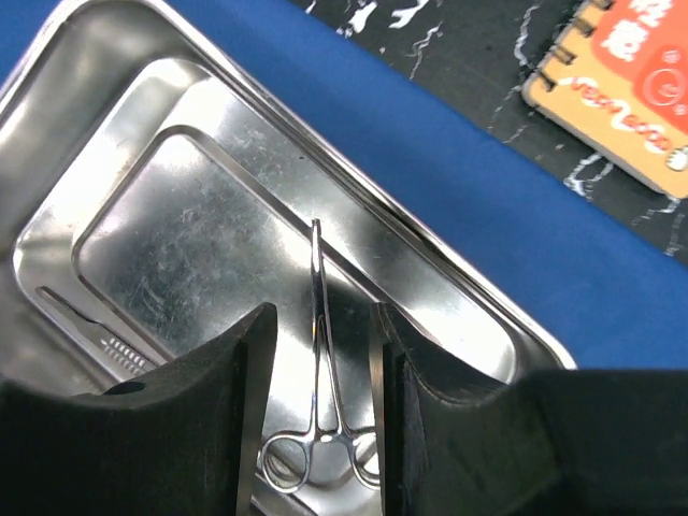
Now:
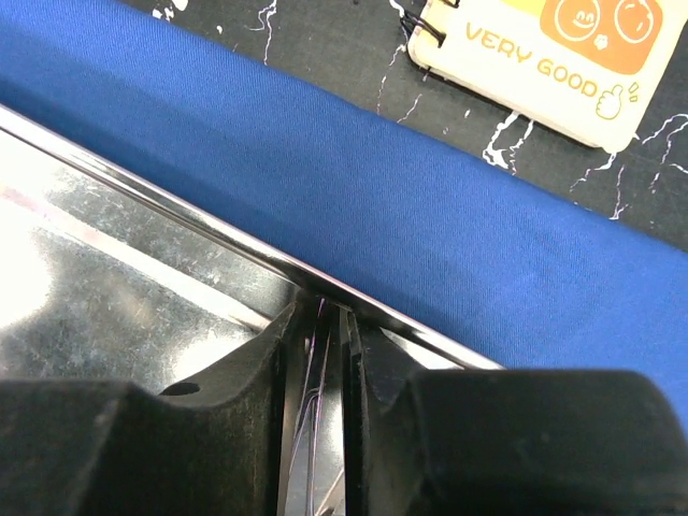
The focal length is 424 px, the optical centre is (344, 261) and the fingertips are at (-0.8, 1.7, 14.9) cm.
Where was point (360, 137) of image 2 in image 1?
[472, 148]
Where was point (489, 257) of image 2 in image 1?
[555, 262]
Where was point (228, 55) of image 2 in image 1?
[384, 69]
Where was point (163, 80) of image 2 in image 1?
[335, 78]
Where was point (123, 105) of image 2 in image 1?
[303, 90]
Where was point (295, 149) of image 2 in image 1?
[420, 147]
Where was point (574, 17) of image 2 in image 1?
[660, 87]
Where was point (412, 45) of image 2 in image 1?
[526, 87]
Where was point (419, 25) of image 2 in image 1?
[535, 73]
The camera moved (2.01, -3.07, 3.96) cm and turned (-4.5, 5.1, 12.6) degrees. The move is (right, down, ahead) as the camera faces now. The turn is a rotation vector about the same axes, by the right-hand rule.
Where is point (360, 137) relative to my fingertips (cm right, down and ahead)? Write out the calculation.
Match in image 1: (472, 148)
Lens distortion: small
Without the rotation = (472, 148) rotated by (4.5, -5.1, -12.6) degrees = (404, 93)
Shift in x = 404 - 360 = 44 px
Pixels from centre = 404 - 344 = 60 px
Depth = (focal length * move right - pixels from centre * move ahead) / shift = (424 * 2.01 - 60 * 3.96) / 44 = (852.24 - 237.6) / 44 = 614.64 / 44 = 14.0 cm
Right of the camera = (x - centre x) * depth / focal length = (360 - 344) * 14.0 / 424 = 0.5 cm
Down from the camera = (y - centre y) * depth / focal length = (137 - 261) * 14.0 / 424 = -4.1 cm
From the fingertips = (right, down, depth) - fingertips = (0.5, -4.1, 14.0) - (-0.8, 1.7, 14.9) = (1.3, -5.8, -0.9) cm
Would the fingertips close on that exact spot? no
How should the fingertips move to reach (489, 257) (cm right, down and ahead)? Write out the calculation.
Match in image 1: (555, 262)
Lens distortion: small
Without the rotation = (555, 262) rotated by (4.5, -5.1, -12.6) degrees = (503, 189)
Shift in y = 189 - 257 = -68 px
Pixels from centre = 189 - 261 = -72 px
Depth = (focal length * move down - pixels from centre * move ahead) / shift = (424 * (-3.07) - (-72) * 3.96) / (-68) = (-1301.68 - (-285.12)) / (-68) = -1016.56 / (-68) = 14.9 cm
Right of the camera = (x - centre x) * depth / focal length = (489 - 344) * 14.9 / 424 = 5.1 cm
Down from the camera = (y - centre y) * depth / focal length = (257 - 261) * 14.9 / 424 = -0.1 cm
From the fingertips = (right, down, depth) - fingertips = (5.1, -0.1, 14.9) - (-0.8, 1.7, 14.9) = (5.9, -1.8, 0.0) cm
Would the fingertips close on that exact spot? no
